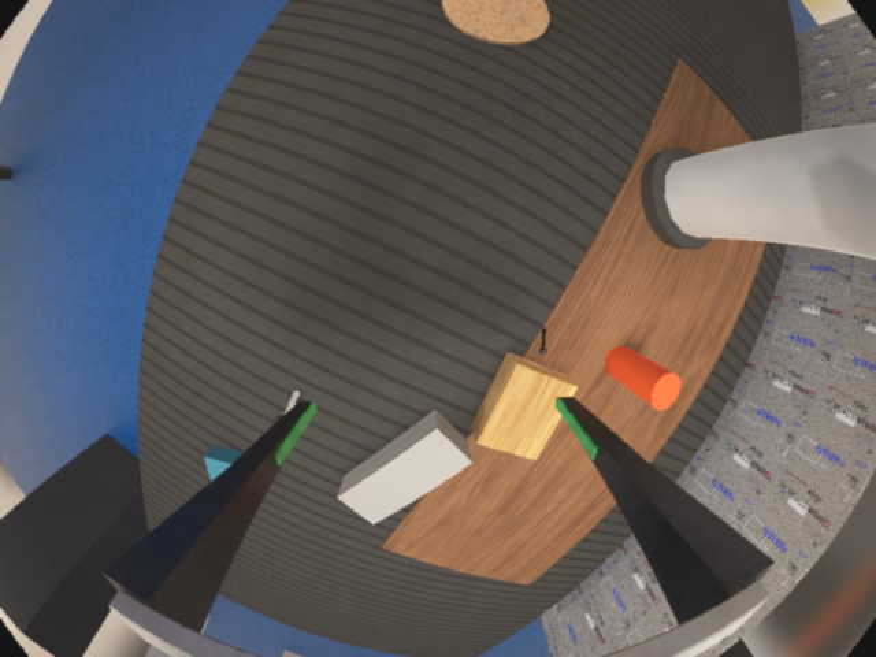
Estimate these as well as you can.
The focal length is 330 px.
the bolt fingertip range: 5.3 in.
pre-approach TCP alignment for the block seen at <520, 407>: Right by 2.4 in, down by 1.7 in.
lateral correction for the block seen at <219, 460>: Left by 7.8 in.
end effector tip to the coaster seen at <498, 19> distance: 11.5 in.
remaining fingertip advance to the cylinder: 2.3 in.
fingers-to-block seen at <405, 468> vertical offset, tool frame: Down by 3.7 in.
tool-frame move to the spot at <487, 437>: Right by 1.5 in, down by 2.7 in, forward by 3.1 in.
